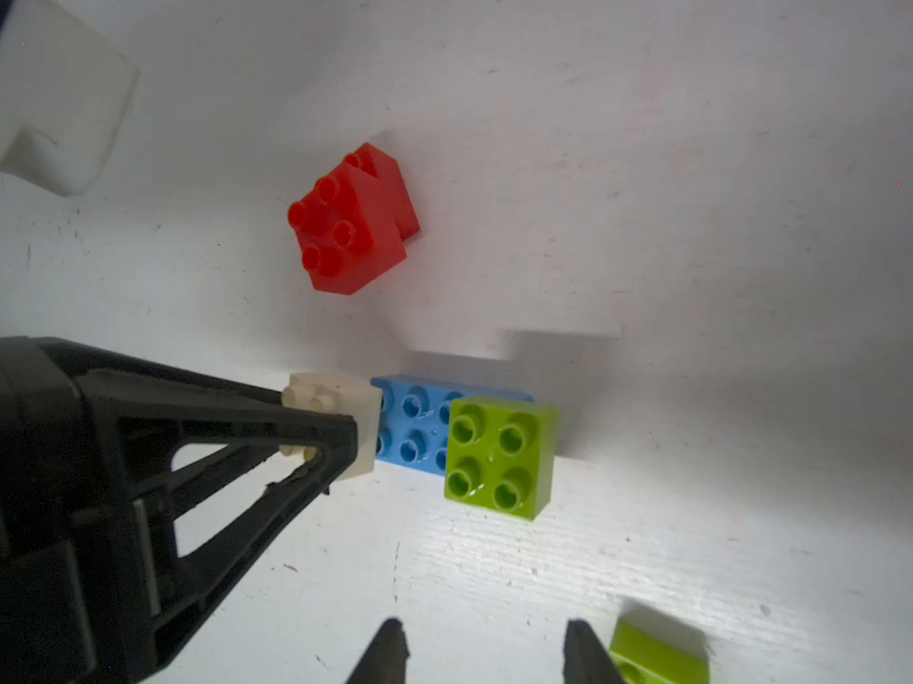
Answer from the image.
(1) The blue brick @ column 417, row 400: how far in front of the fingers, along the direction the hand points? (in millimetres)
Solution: 87mm
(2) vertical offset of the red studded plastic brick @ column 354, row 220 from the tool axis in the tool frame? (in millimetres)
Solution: 67mm up
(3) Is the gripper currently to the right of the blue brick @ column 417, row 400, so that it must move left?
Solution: Yes
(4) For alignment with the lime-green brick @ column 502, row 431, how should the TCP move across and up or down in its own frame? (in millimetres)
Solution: 8mm to the right / 15mm up
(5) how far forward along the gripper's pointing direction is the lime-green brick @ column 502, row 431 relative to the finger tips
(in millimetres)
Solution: 56mm
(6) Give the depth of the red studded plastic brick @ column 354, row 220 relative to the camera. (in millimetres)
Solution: 156mm
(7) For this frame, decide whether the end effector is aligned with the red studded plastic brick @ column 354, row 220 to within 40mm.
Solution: No
